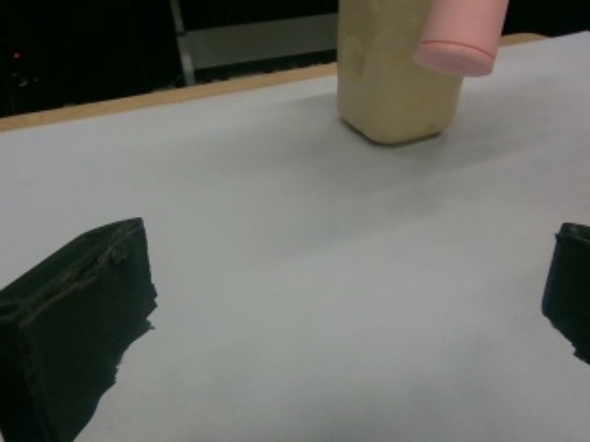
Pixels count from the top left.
| nearer of the spot at x=128, y=376 and the tan block at x=393, y=74 | The spot at x=128, y=376 |
| larger camera distance the spot at x=271, y=59 or the spot at x=104, y=374 | The spot at x=271, y=59 |
| depth to the spot at x=522, y=253 | 22cm |
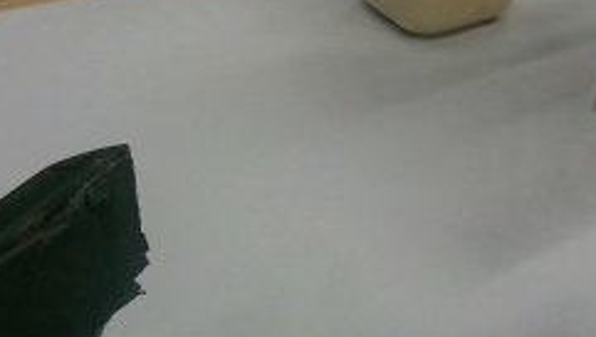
| nearer of the spot at x=320, y=58 and the spot at x=82, y=184 | The spot at x=82, y=184 |
| larger camera distance the spot at x=194, y=271 or the spot at x=438, y=48 | The spot at x=438, y=48 |
| depth to the spot at x=312, y=167 | 24cm |
